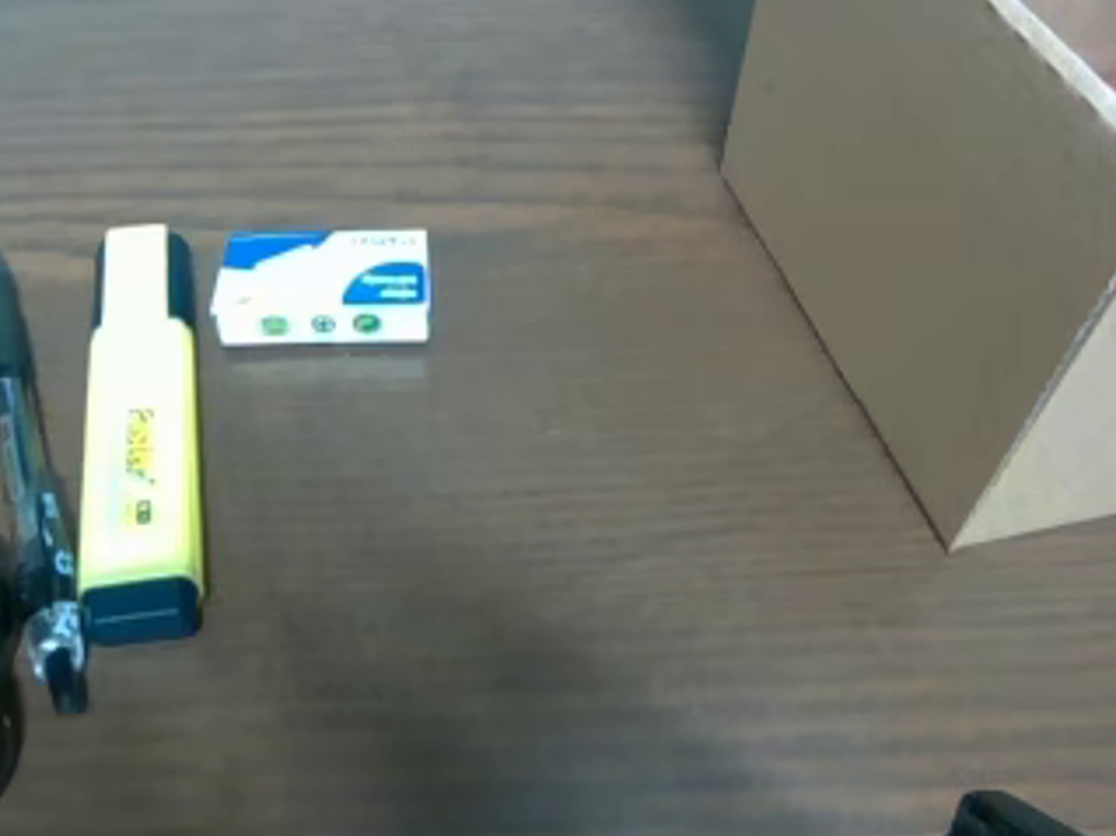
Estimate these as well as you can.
Question: Check whether the width of the yellow highlighter is under 0.06 m. Write 1 for yes and 0 for no.
Answer: 1

Question: What's the depth of the dark pen in this frame (metres)? Round it.
Answer: 0.23

